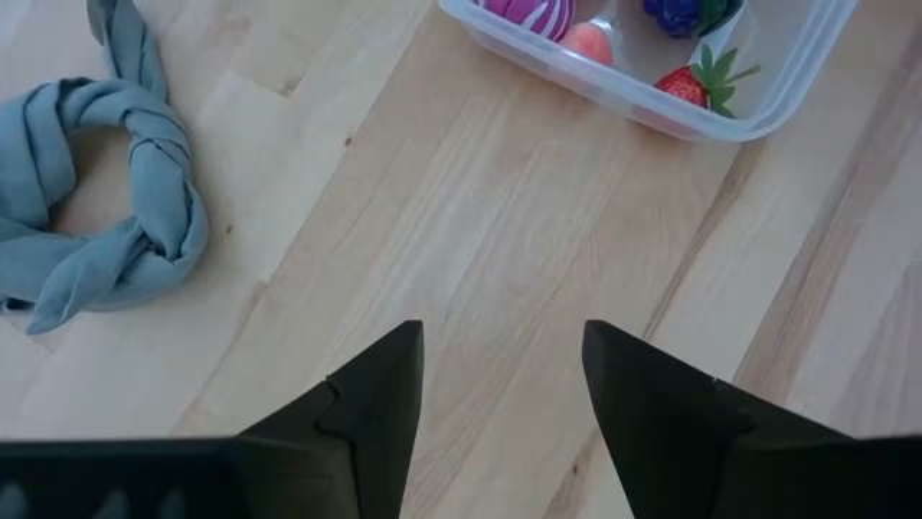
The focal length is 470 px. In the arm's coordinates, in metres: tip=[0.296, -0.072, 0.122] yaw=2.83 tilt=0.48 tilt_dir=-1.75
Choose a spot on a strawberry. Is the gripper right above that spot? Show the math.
Strawberry: at (687, 84)
Spot straight below the gripper: (503, 334)
Offset right in the picture ≈ 0.087 m
Offset up in the picture ≈ 0.115 m
Picture right, in the arm's axes = (cos(yaw), sin(yaw)) = (cos(2.83), sin(2.83)) = (-0.952, 0.307)
Picture up, in the arm's axes = (-sin(yaw), cos(yaw)) = (-0.307, -0.952)
Move = offset right · picture right + offset up · picture up = 0.087 · (-0.952, 0.307) + 0.115 · (-0.307, -0.952) = (-0.118, -0.083) m
Goal = tip + move = (0.296, -0.072) + (-0.118, -0.083) = (0.178, -0.155) m
Length of the move = √((-0.118)² + (-0.083)²) = 0.144 m
Lined up (within 0.02 m)? 0.144 ≥ 0.02, so no
